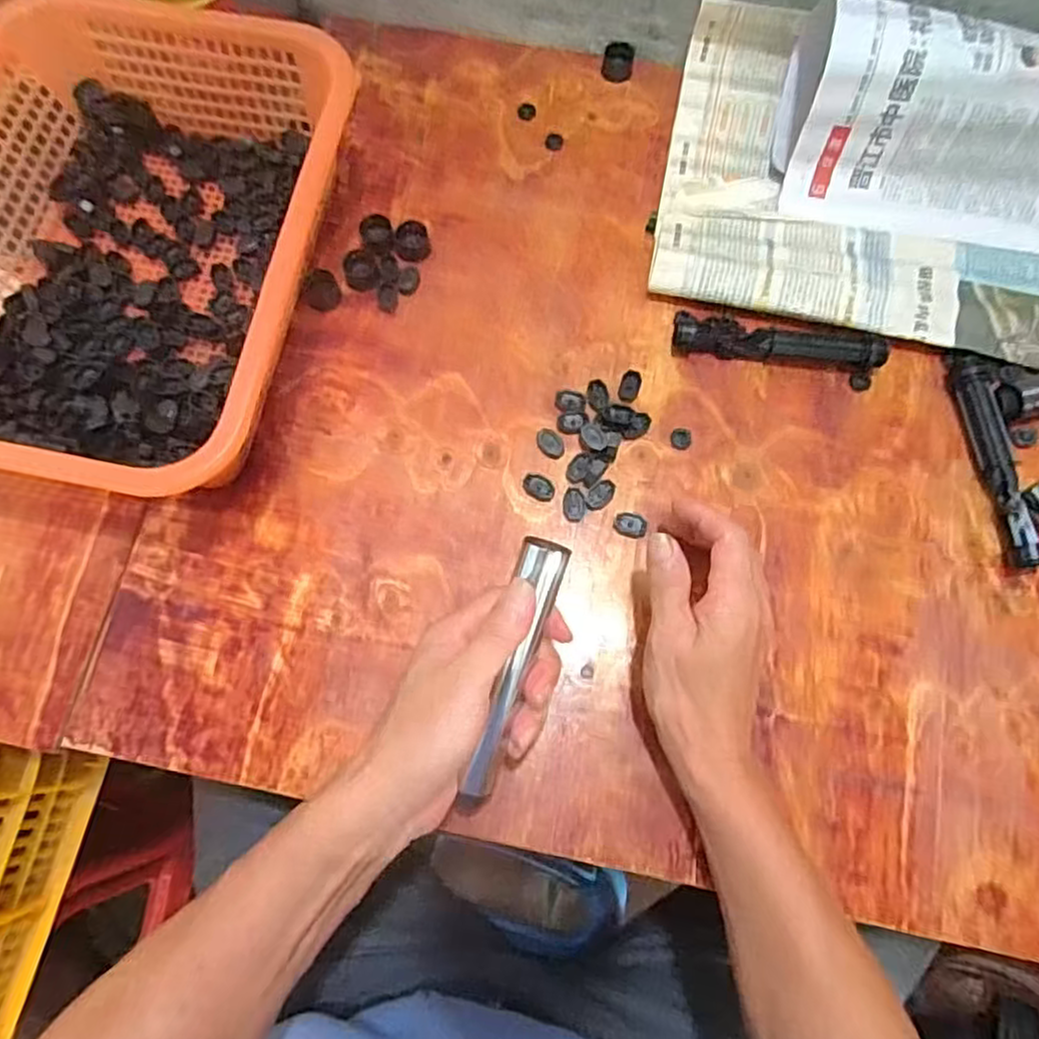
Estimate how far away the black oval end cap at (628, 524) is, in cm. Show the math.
Edge pixels: (612, 525), (647, 525)
True size: about 2.3 cm
Size in pixels = 647 - 612 = 35 px
Focal length: about 690 px
Depth = focal length * true size / size in pixels = 690 * 2.3 / 35 = 45.3 cm
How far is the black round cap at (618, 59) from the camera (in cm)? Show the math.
Edge pixels: (618, 41), (618, 83)
True size: about 3.5 cm
Size in pixels = 83 - 41 = 42 px
Depth = focal length * true size / size in pixels = 690 * 3.5 / 42 = 57.5 cm
